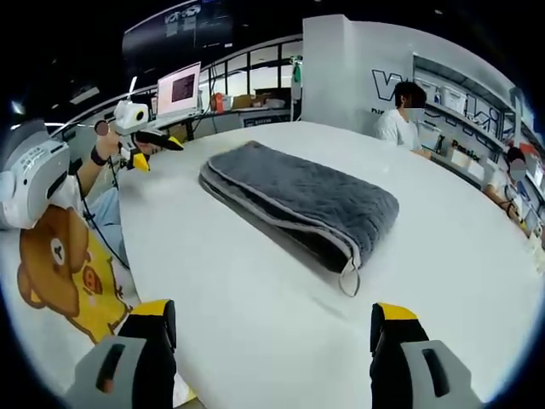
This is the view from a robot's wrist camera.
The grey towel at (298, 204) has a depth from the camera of 22.0 cm.
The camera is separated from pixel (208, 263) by 19.2 cm.
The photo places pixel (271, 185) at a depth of 26.0 cm.
